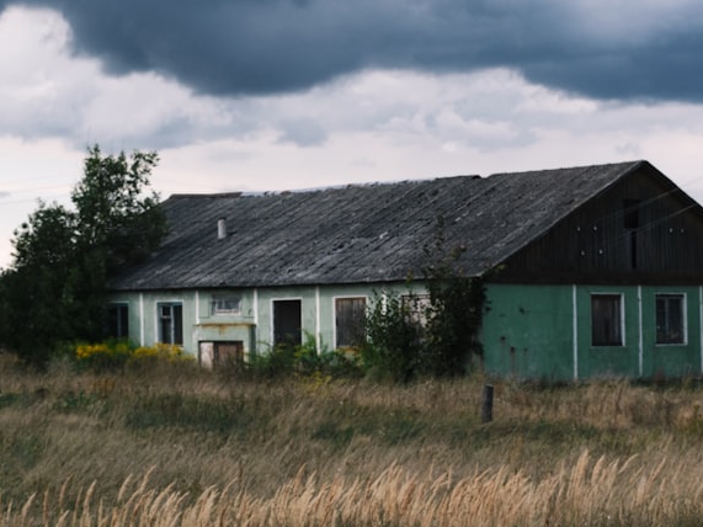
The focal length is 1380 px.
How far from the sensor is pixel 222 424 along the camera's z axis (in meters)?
18.3

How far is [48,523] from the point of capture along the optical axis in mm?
9475

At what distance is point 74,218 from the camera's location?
41.2m

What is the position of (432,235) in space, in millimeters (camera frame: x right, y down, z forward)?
(1971, -671, 33506)

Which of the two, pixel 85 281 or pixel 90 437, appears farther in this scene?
pixel 85 281

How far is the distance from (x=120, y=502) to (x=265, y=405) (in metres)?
10.3

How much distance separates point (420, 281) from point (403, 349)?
1.59 m

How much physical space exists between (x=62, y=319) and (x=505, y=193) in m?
13.2

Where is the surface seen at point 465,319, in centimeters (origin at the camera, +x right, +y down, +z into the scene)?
(254, 124, 3062)

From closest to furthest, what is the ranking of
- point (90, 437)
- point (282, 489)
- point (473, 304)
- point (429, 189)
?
point (282, 489) < point (90, 437) < point (473, 304) < point (429, 189)

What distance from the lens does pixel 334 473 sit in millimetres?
11836

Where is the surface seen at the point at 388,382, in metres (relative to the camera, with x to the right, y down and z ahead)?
(0.77, 2.47, 28.90)

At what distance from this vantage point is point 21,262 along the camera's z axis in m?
40.4

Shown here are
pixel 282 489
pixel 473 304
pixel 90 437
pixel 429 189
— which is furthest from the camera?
pixel 429 189

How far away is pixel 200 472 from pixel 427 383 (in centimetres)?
1417

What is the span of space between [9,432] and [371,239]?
20.0 meters

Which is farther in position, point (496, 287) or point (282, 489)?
point (496, 287)

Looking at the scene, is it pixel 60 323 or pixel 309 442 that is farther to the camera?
pixel 60 323

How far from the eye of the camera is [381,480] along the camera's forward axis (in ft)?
32.2

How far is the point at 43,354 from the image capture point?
3937cm

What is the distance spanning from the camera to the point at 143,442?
14270 mm

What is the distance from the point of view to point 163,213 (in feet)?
139

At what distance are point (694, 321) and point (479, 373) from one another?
8.16 metres
